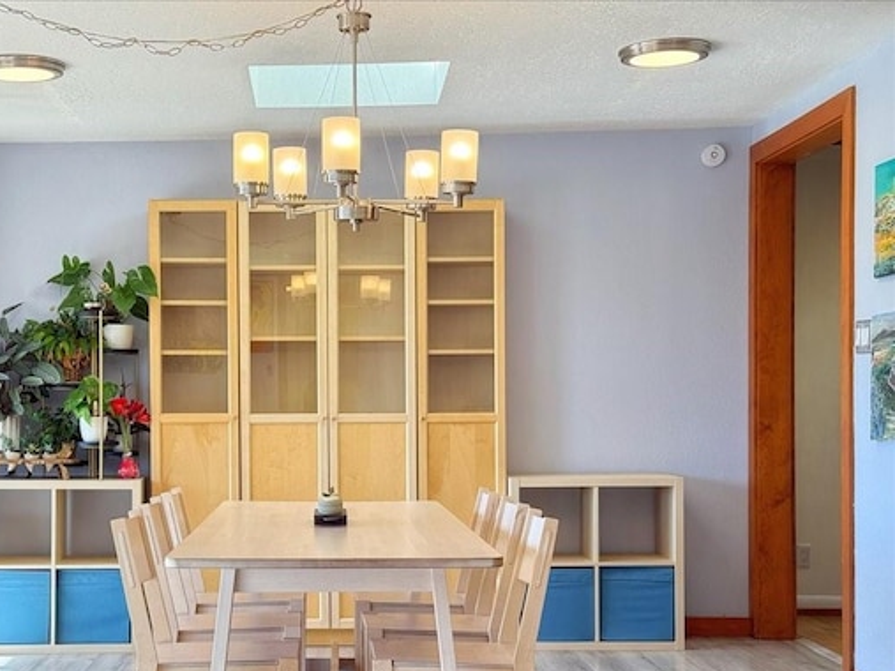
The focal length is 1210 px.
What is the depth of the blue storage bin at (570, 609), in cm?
562.9
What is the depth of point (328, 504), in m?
3.83
